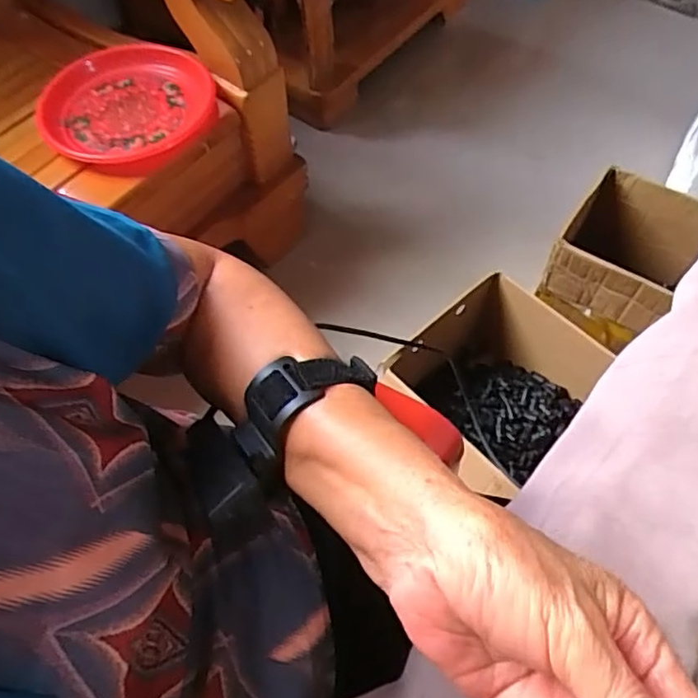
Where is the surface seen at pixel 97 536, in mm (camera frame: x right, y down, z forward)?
(-101, 75, 241)

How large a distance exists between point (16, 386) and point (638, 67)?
1529 mm

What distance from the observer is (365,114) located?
1254 millimetres

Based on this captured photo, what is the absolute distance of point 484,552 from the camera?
0.21 meters

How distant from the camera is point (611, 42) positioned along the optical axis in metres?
1.42

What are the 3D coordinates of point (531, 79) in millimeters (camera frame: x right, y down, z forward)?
(421, -623, 1425)

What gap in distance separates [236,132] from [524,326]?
0.49 meters

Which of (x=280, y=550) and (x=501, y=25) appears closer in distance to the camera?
(x=280, y=550)

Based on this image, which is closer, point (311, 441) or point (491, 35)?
point (311, 441)

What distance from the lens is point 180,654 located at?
27.9 centimetres

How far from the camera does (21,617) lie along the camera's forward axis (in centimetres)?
21.2

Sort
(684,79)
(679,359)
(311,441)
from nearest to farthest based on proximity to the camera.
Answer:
(311,441) < (679,359) < (684,79)

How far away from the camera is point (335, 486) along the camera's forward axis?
0.881 ft

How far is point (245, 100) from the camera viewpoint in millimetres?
826

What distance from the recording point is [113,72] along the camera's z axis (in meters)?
0.86

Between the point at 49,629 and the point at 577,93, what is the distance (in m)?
1.50

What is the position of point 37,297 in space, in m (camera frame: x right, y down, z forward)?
(-0.124, -0.021, 0.240)

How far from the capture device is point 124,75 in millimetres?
853

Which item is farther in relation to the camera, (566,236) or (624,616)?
(566,236)

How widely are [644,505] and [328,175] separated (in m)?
1.03

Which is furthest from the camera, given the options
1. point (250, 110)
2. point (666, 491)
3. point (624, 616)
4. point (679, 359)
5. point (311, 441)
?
point (250, 110)

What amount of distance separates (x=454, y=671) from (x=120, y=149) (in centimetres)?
75.6

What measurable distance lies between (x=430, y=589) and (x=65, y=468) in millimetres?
147
